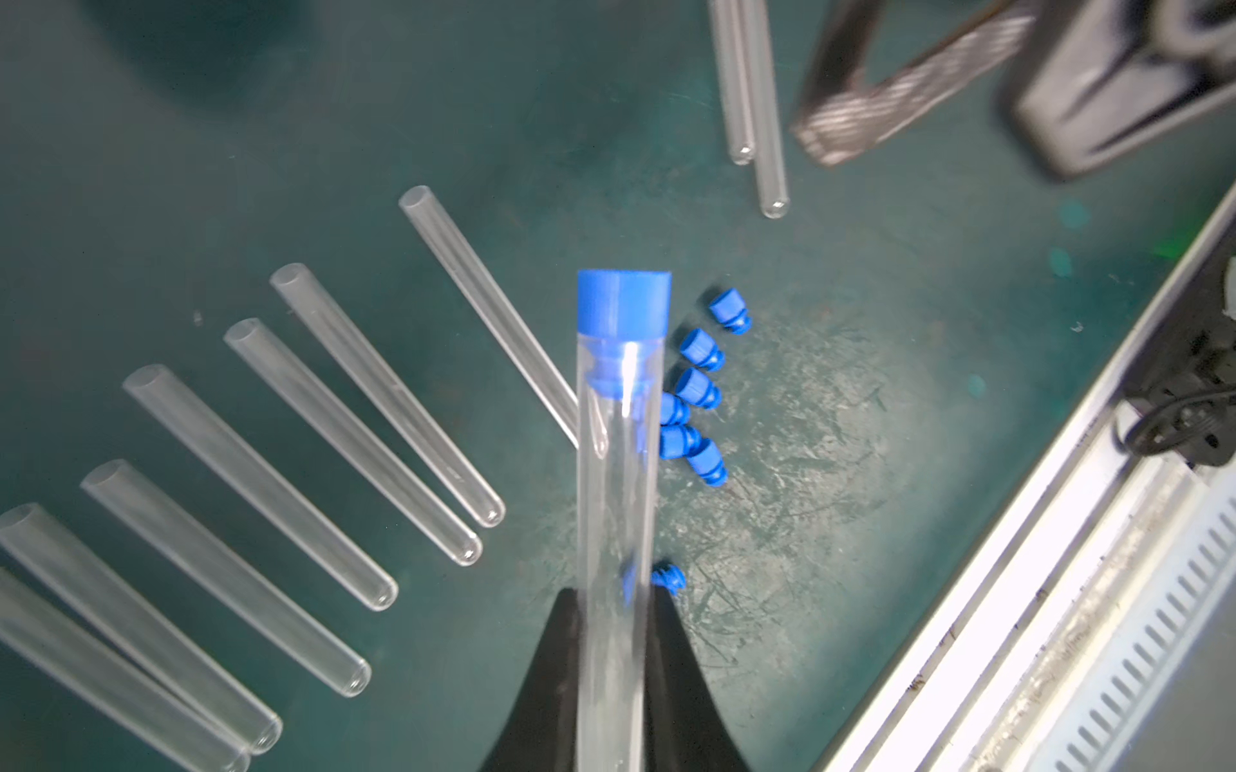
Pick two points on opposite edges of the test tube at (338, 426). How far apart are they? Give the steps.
Actual size ≈ 15.4 cm
Edges: (235, 324), (475, 560)
Apparent size = √((475 − 235)² + (560 − 324)²) = 337 px
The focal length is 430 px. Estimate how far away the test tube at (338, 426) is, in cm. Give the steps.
Distance = focal length × actual size / apparent size = 430 × 15.4 / 337 = 19.6 cm
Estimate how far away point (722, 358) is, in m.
0.222
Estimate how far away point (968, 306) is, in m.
0.243
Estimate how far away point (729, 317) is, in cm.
22.0
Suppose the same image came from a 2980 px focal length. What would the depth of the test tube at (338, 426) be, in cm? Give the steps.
Distance = focal length × actual size / apparent size = 2980 × 15.4 / 337 = 136.2 cm
